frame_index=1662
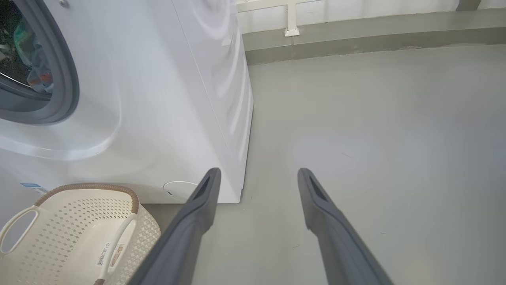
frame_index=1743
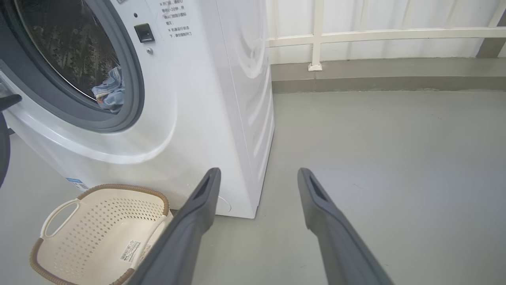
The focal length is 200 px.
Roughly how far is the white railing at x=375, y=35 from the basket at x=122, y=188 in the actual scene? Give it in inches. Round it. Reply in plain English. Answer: The actual distance between the white railing at x=375, y=35 and the basket at x=122, y=188 is close to 46 inches.
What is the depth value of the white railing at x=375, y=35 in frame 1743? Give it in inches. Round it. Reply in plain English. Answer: Along the camera's viewing axis, the white railing at x=375, y=35 in frame 1743 is 34 inches out.
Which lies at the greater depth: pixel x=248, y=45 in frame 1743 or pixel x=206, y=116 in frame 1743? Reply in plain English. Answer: Between pixel x=248, y=45 in frame 1743 and pixel x=206, y=116 in frame 1743, the greater distance from the camera belongs to pixel x=248, y=45 in frame 1743.
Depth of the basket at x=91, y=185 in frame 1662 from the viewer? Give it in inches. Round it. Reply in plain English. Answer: The basket at x=91, y=185 in frame 1662 lies at roughly 16 inches from the camera.
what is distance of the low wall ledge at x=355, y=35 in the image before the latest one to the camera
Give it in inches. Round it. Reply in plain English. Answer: In camera coordinates, the low wall ledge at x=355, y=35 in the image before the latest one has a depth of 32 inches.
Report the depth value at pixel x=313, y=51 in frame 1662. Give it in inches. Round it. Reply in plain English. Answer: The distance from the camera to pixel x=313, y=51 in frame 1662 comes out to 33 inches.
